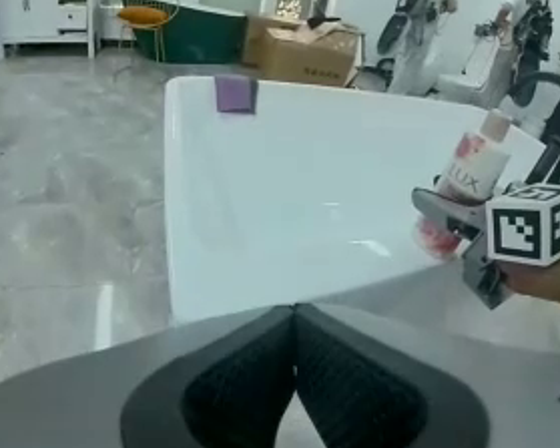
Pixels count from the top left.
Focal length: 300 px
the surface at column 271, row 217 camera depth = 0.92 metres
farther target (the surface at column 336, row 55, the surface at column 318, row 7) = the surface at column 318, row 7
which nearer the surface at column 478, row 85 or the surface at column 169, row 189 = the surface at column 169, row 189
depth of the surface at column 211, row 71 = 2.52 metres
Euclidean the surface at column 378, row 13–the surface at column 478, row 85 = 1.84 metres
